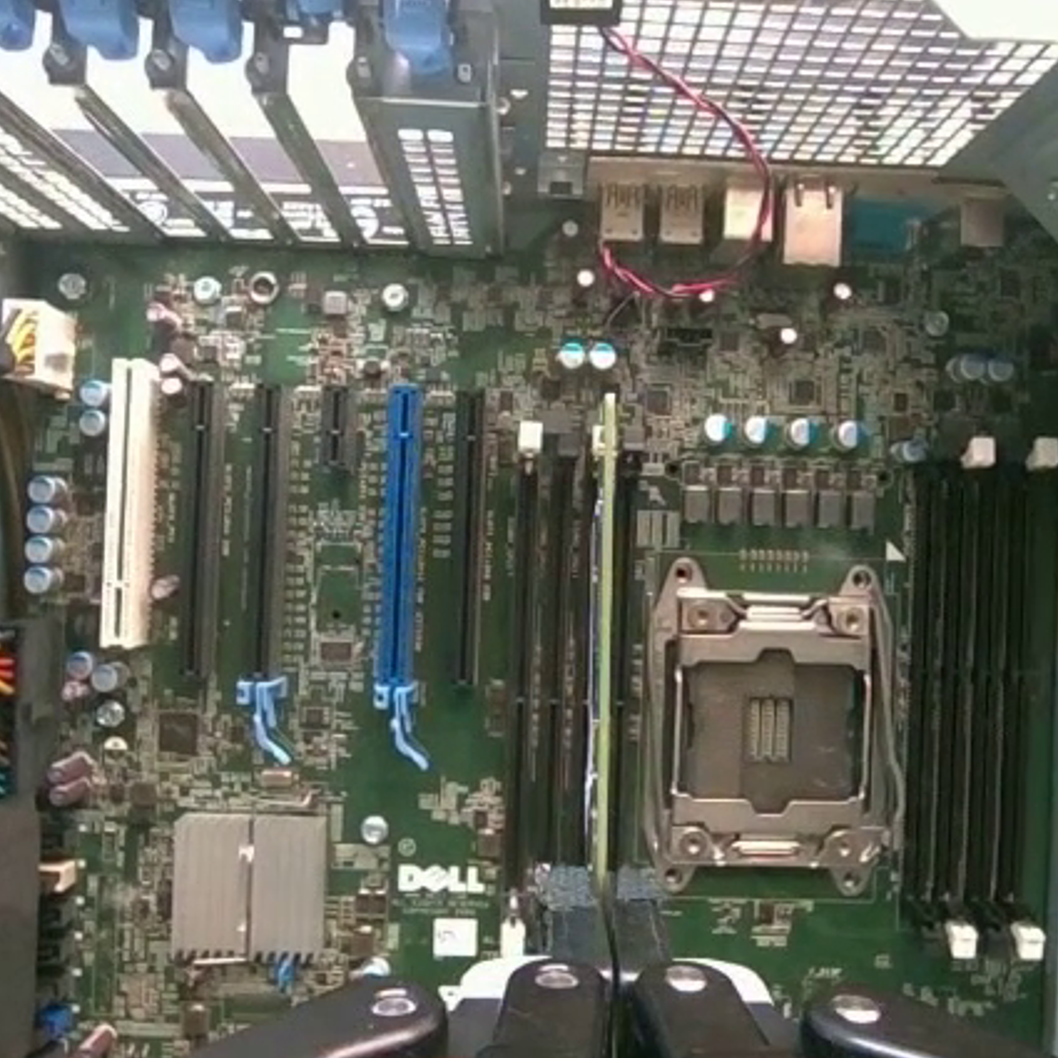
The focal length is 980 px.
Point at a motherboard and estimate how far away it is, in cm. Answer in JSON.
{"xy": [466, 578], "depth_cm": 29.9}
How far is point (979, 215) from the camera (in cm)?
28.8
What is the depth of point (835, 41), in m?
0.206
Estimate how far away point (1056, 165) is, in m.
0.238
